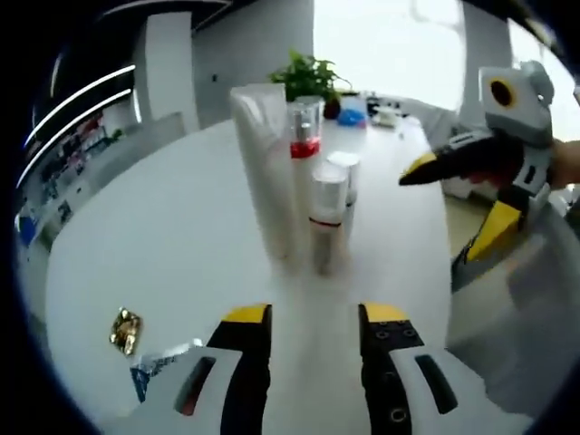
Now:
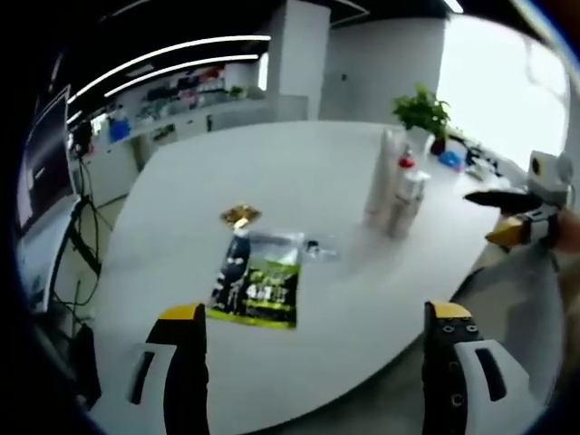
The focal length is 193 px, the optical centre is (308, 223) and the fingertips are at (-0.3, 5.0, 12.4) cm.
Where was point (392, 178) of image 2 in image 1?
[291, 189]
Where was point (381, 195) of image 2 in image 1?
[284, 226]
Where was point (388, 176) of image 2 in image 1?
[280, 190]
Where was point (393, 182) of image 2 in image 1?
[296, 196]
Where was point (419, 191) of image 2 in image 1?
[348, 190]
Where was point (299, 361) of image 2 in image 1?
out of view
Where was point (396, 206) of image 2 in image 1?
[319, 233]
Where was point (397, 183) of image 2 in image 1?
[303, 196]
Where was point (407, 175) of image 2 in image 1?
[317, 173]
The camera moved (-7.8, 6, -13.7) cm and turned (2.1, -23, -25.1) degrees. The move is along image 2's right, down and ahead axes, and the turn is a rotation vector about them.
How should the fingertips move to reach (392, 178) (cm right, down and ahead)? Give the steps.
Same point in image 1: (291, 189)
Lens distortion: too large to triangulate
Depth ≈ 29.5 cm
Right of the camera ≈ 14.0 cm
Down from the camera ≈ -7.5 cm
Offset = (right, down, depth) − fingertips = (14.0, -7.5, 29.5) − (-0.3, 5.0, 12.4) = (14.3, -12.5, 17.1) cm
If I closed now, would that point be between the fingertips? no
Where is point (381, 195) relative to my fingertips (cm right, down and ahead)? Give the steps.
Same point in image 1: (284, 226)
Lens distortion: small
Corrected for the turn = (284, 226) rotated by (-2.1, 23, 25.1) degrees = (360, 240)
Disparity in y = 240 − 195 = 45 px
Pixels from centre = 240 − 223 = 17 px
Depth = (focal length × move down − pixels from centre × move ahead) ÷ disparity = (193 × 6 − 17 × (-13.7)) ÷ 45 = (1158 − (-232.9)) ÷ 45 = 1390.9 ÷ 45 = 30.9 cm
Right of the camera ≈ 12.4 cm
Down from the camera ≈ -4.7 cm
Offset = (right, down, depth) − fingertips = (12.4, -4.7, 30.9) − (-0.3, 5.0, 12.4) = (12.7, -9.7, 18.5) cm
If I closed now, would that point be between the fingertips? no
